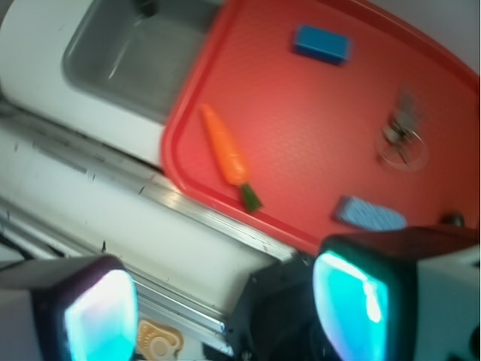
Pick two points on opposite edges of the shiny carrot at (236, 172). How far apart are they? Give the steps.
Real size ≈ 12.7 cm
Endpoints: (202, 104), (255, 210)
Size in pixels = √((255 - 202)² + (210 - 104)²) = 119 px
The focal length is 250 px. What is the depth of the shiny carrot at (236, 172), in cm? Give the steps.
Depth = focal length × real size / size in pixels = 250 × 12.7 / 119 = 26.7 cm
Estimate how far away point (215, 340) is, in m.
0.27
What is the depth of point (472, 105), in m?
0.28
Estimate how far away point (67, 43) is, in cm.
29.3
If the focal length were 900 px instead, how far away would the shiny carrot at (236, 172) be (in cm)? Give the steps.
Depth = focal length × real size / size in pixels = 900 × 12.7 / 119 = 96.1 cm
